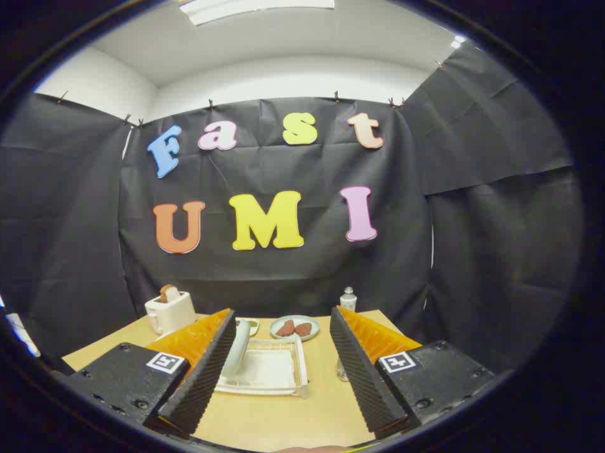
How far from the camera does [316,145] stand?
95.9 centimetres

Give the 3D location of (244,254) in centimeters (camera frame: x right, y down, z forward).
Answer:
(-26.5, 14.9, 90.7)

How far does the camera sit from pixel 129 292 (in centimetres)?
74.5

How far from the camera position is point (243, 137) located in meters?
0.928

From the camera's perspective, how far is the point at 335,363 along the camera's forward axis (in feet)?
1.434

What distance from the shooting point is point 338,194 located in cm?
95.2

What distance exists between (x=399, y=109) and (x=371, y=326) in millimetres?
1395

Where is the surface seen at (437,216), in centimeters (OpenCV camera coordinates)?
(69.5, -6.2, 87.4)

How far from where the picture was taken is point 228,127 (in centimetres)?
91.0

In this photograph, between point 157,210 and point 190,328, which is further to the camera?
point 157,210

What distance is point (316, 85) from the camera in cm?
98.4

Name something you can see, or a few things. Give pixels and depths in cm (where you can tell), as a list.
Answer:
- grey-green dish (295, 327): 65.5 cm
- light wooden table (279, 421)
- small clear bottle (348, 297)
- white dish rack (273, 370): 39.2 cm
- white toaster (171, 311): 53.8 cm
- pale plate (239, 348)

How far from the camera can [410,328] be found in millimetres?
882

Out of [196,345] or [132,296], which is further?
[132,296]

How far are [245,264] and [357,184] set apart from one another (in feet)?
2.274

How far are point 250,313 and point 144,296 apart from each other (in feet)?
2.015

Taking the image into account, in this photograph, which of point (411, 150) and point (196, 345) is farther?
point (411, 150)

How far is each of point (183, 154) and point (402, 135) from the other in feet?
4.026
